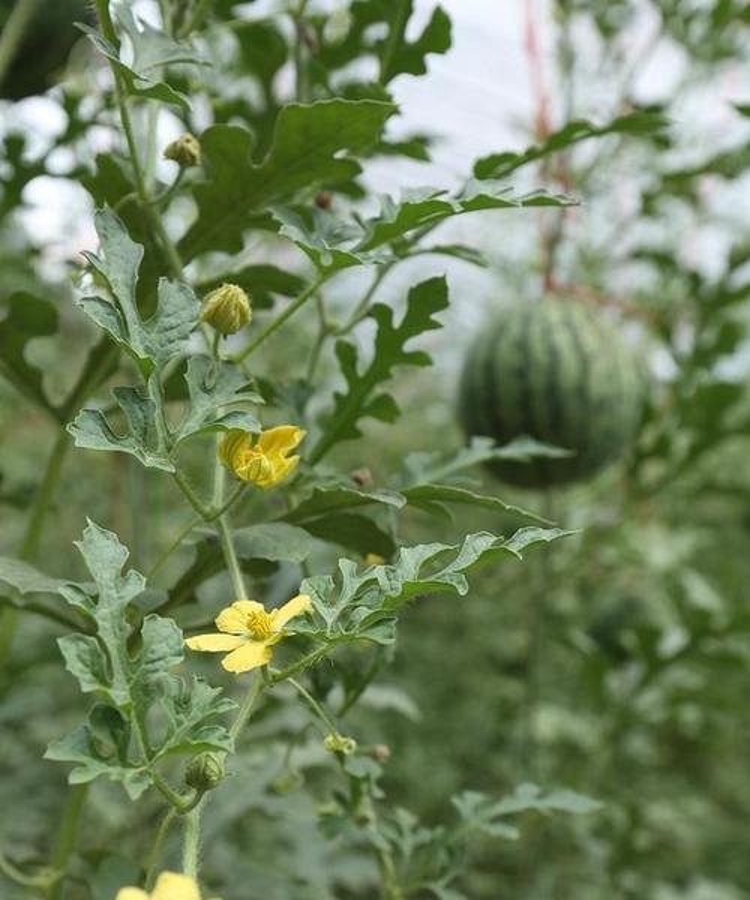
Seen from the camera, of the spot at <347, 522> and the yellow flower at <249, 633> the further one is the spot at <347, 522>.
Going straight from the yellow flower petal at <215, 642> to the plant stem at <281, 318> covers 12.5 cm.
The young leaf at <396, 224> lies at roughly 63.7 cm from the camera.
